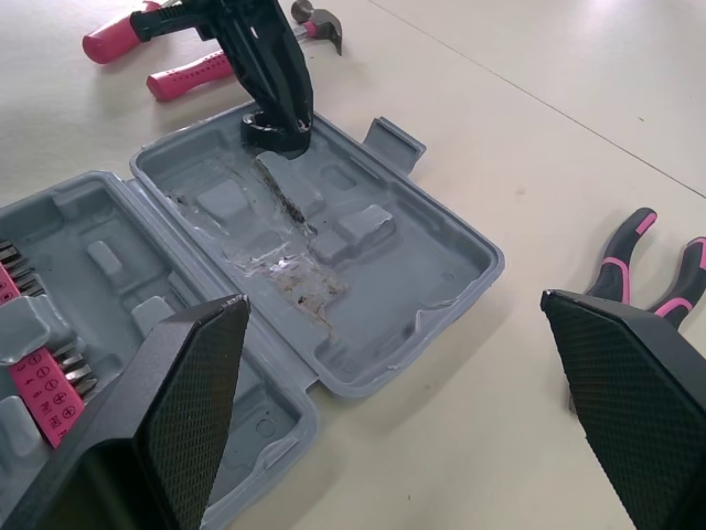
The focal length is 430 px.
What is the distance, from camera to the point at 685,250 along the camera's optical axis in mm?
272

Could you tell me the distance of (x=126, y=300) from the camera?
0.211m

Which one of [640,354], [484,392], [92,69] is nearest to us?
[640,354]

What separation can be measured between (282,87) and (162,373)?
23.4cm

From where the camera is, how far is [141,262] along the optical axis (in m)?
0.224

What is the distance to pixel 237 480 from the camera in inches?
6.63

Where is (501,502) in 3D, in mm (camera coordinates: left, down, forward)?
(-60, 99, 179)

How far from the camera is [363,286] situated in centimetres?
23.1

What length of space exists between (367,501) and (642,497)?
0.129 meters

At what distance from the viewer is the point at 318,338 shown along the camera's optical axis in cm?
20.0

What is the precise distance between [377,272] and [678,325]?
166 millimetres

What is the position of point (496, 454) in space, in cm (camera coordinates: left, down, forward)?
(-6.2, 8.4, 19.1)

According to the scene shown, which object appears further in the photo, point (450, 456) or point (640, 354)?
point (450, 456)

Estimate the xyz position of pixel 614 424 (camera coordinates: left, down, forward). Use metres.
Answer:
(-0.045, 0.028, 0.075)

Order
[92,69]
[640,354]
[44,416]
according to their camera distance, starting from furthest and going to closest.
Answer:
[92,69] > [44,416] > [640,354]

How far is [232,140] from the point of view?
0.290m

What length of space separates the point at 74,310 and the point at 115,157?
0.126 m

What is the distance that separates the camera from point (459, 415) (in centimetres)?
20.0

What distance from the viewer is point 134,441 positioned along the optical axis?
2.19 inches

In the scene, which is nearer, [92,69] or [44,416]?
[44,416]

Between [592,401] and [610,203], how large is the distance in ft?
0.875

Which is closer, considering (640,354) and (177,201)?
(640,354)

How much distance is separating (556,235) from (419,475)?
0.177m
